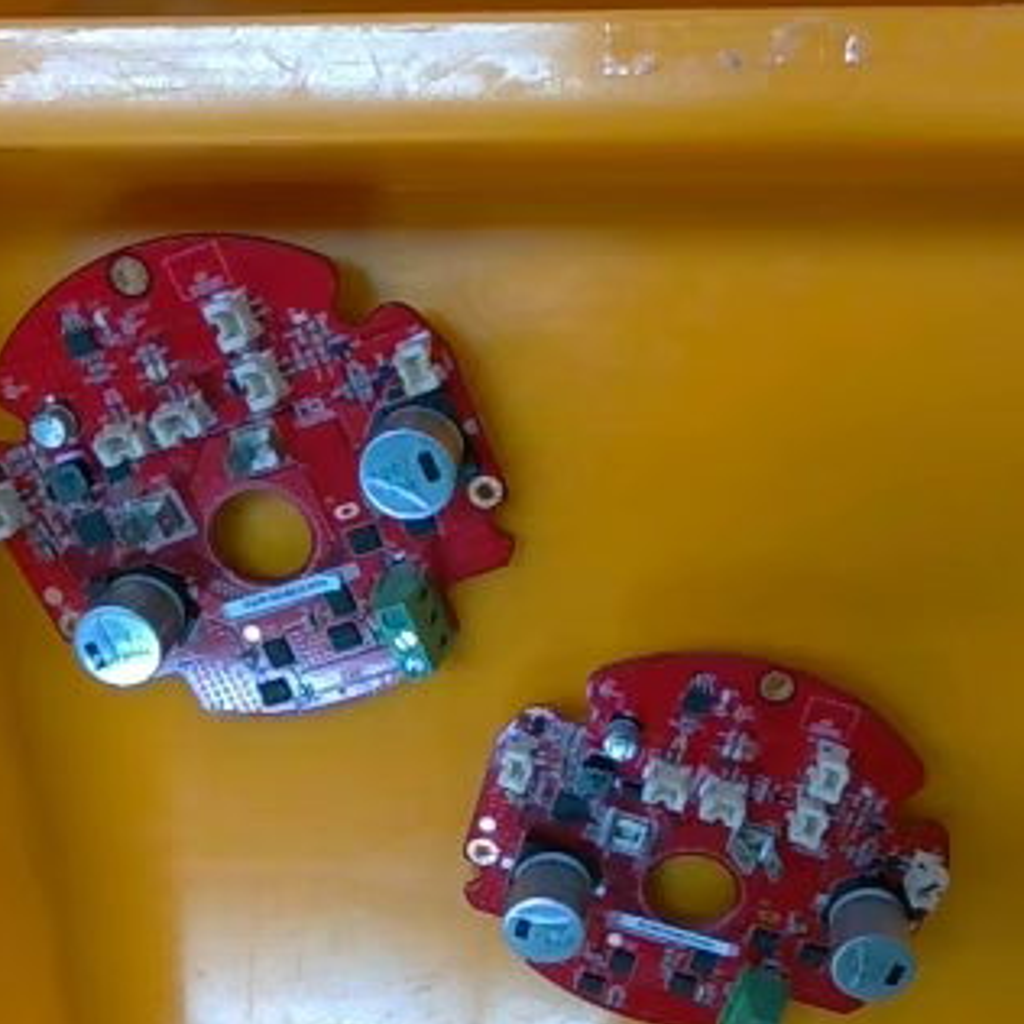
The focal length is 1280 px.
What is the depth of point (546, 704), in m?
0.251
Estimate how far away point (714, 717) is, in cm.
23.6
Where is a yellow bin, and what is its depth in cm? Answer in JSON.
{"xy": [1006, 205], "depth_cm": 21.8}
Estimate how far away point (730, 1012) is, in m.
0.263
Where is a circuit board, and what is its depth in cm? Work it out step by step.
Location: (137, 406)
Opposite edges: (17, 440), (494, 514)
Span in the image = √((494 − 17)² + (514 − 440)²) = 483 px
True span ≈ 8.6 cm
Distance = focal length × true span / span in the image = 1280 × 8.6 / 483 = 22.8 cm
